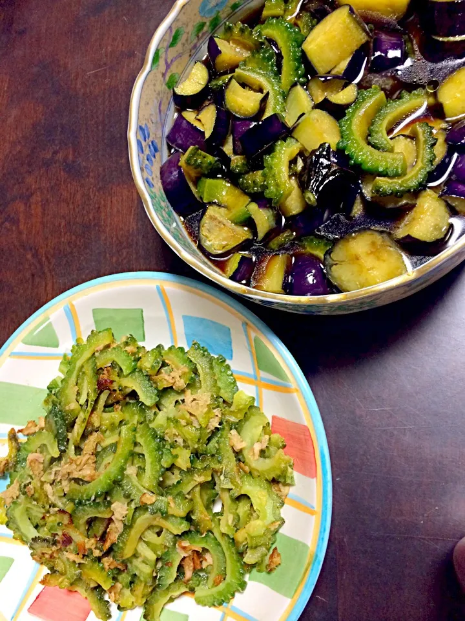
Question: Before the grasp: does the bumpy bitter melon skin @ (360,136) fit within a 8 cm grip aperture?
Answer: yes

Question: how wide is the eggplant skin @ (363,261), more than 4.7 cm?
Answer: no

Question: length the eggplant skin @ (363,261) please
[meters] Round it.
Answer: 0.04 m or so.

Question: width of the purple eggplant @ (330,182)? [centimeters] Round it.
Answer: The purple eggplant @ (330,182): about 3 cm.

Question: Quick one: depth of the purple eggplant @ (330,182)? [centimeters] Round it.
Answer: Approximately 41 cm.

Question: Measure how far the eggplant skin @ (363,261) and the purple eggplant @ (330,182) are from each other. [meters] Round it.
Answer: The distance is about 0.05 m.

